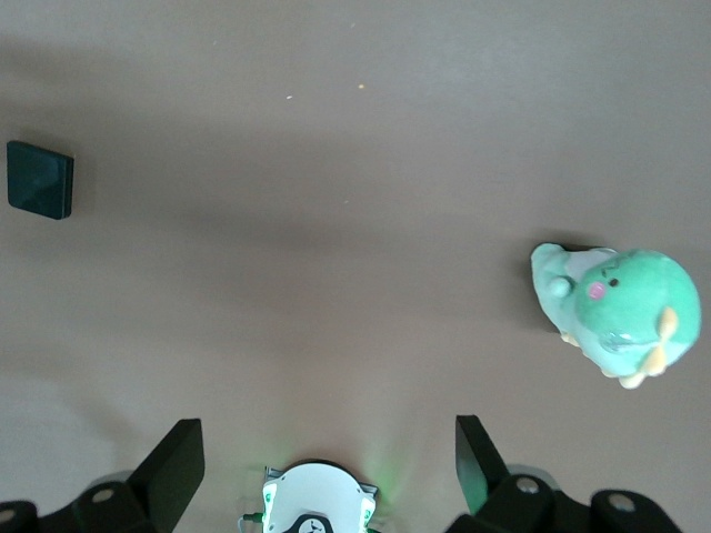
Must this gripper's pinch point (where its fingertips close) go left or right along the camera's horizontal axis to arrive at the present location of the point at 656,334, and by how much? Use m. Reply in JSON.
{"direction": "right", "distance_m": 0.274}

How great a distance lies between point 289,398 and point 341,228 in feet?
0.93

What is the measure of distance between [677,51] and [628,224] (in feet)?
0.62

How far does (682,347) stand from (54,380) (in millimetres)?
829

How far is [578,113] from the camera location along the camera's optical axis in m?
0.48

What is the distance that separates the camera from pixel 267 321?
1.986 feet

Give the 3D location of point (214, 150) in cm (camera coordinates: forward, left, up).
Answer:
(52.1, 17.4, 14.3)

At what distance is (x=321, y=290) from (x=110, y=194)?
299mm

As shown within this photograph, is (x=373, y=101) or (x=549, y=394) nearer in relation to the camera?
(x=373, y=101)

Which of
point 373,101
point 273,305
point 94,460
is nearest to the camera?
point 373,101

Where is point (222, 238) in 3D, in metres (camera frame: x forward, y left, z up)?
(0.563, 0.177, 0.039)

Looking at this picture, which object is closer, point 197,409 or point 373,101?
point 373,101

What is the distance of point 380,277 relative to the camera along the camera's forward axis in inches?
22.37

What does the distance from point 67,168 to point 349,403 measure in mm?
494

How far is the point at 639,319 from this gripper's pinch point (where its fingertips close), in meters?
0.34

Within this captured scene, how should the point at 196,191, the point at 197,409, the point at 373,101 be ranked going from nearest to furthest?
the point at 373,101, the point at 196,191, the point at 197,409

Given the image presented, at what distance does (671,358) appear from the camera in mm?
388

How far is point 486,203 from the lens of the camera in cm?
52.3

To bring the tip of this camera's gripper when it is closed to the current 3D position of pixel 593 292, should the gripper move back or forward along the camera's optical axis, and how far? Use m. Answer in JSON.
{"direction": "forward", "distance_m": 0.244}

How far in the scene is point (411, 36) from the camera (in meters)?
0.46

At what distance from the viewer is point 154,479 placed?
0.375ft

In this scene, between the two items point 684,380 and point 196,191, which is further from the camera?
point 684,380

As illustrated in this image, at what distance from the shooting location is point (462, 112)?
48.6 centimetres

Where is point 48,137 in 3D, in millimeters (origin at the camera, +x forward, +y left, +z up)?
(528, 384, 163)

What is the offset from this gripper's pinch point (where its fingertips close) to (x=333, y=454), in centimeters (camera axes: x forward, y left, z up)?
(52.7, 2.8, -24.1)

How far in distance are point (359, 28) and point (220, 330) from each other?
0.43 m

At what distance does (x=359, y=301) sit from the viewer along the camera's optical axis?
58.4 cm
